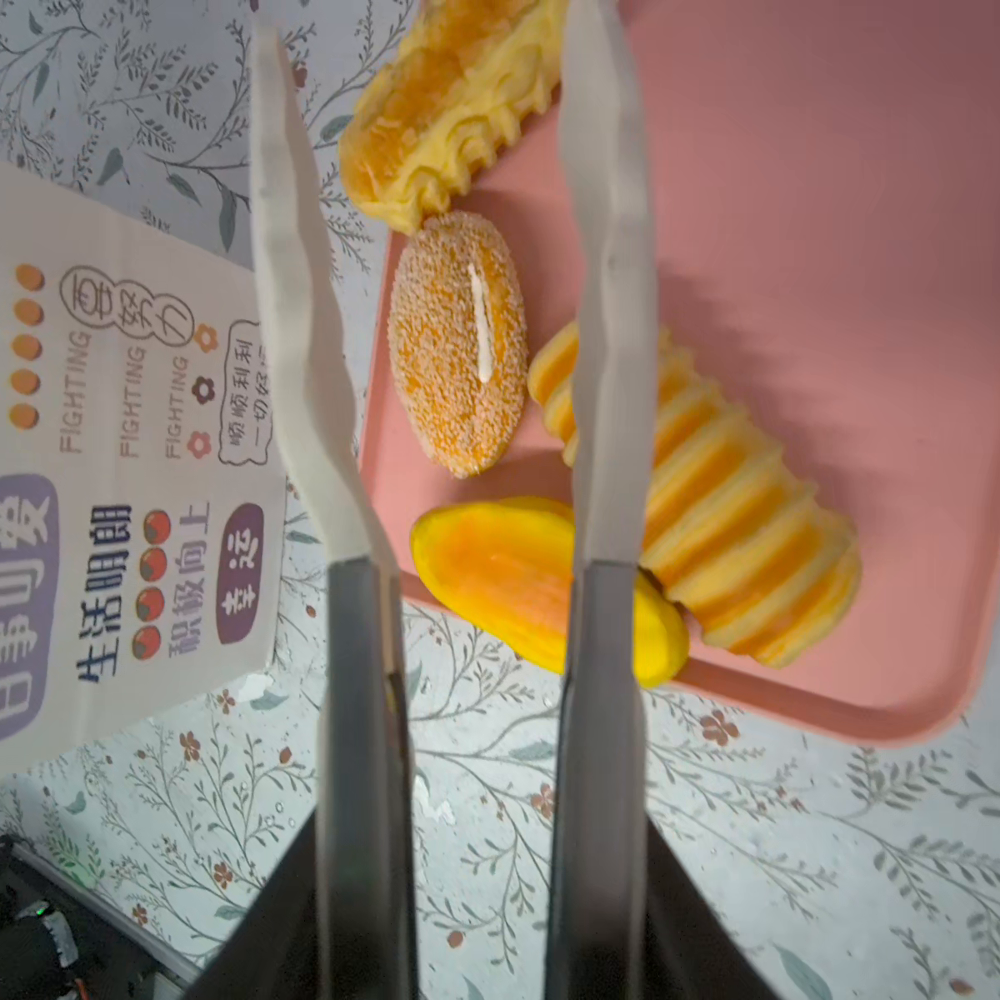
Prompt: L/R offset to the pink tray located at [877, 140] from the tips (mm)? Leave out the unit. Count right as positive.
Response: +153

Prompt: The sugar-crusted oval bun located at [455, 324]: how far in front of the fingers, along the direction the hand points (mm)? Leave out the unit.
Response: 171

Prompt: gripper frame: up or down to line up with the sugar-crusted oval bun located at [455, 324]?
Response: up

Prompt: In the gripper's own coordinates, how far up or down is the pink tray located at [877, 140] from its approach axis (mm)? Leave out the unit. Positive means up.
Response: +102

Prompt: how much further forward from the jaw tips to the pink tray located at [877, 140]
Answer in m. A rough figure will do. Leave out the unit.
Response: 0.18

